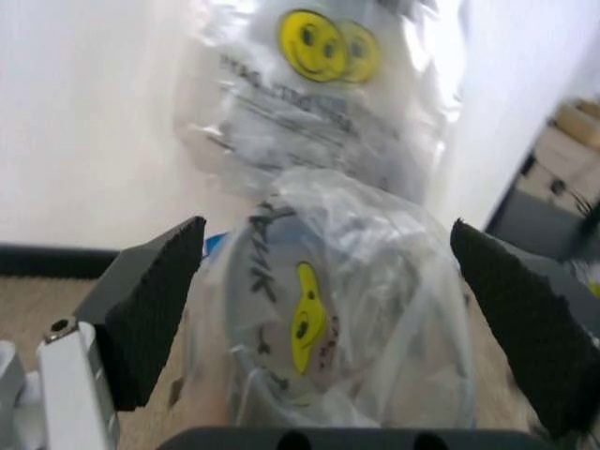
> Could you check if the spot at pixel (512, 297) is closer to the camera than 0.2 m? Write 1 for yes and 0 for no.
1
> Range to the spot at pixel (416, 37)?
0.374 m.
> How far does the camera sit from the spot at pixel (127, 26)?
0.373 m.
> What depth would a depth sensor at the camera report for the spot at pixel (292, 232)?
0.326 m.
